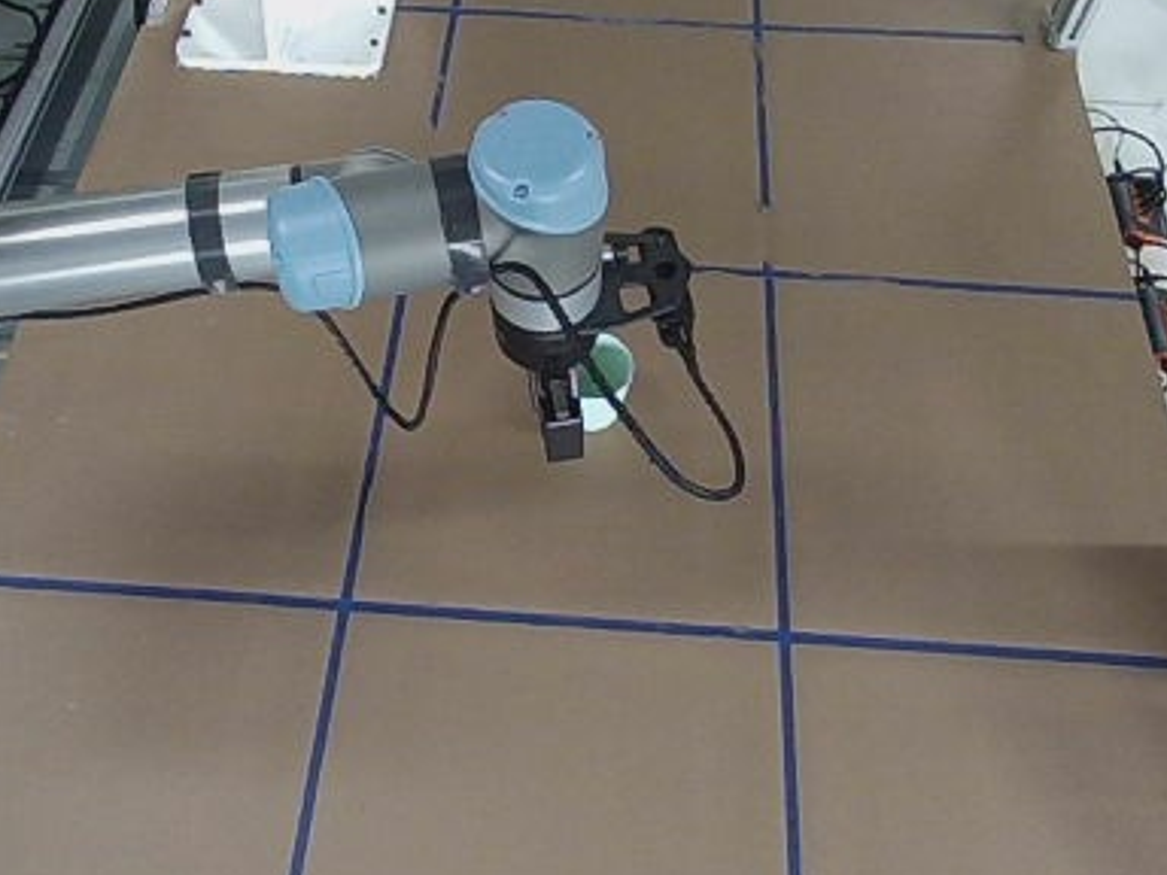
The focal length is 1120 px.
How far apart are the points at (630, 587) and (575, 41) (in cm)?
73.1
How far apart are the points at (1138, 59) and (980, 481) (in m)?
0.811
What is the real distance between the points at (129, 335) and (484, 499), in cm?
42.7
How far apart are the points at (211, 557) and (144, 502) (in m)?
0.091
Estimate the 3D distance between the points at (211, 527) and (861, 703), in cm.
61.4
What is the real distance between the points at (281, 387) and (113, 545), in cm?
21.7
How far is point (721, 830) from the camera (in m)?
0.914
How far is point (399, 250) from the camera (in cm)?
62.5
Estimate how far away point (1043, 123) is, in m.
1.366
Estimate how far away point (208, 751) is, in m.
0.951
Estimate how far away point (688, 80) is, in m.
1.405
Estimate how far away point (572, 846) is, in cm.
91.0
